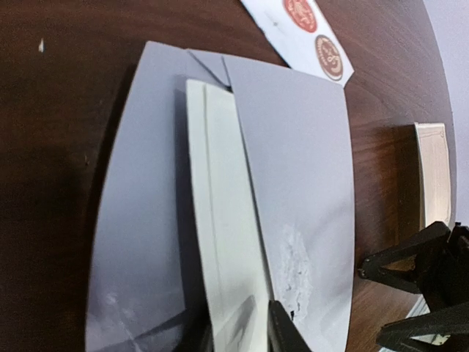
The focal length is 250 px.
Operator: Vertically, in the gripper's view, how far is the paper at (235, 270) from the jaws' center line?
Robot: 0.012 meters up.
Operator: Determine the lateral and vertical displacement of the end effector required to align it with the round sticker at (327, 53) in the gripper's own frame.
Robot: 0.055 meters right / 0.107 meters up.
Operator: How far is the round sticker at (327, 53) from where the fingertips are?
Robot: 0.156 meters.
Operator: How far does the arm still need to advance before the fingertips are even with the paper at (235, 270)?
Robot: 0.012 meters.
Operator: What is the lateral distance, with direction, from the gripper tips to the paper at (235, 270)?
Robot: 0.003 meters left.
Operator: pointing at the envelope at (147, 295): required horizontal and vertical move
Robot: 0.035 meters left / 0.018 meters up.
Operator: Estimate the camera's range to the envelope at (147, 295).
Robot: 0.079 meters.
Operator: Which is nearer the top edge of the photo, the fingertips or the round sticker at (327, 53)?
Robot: The round sticker at (327, 53).
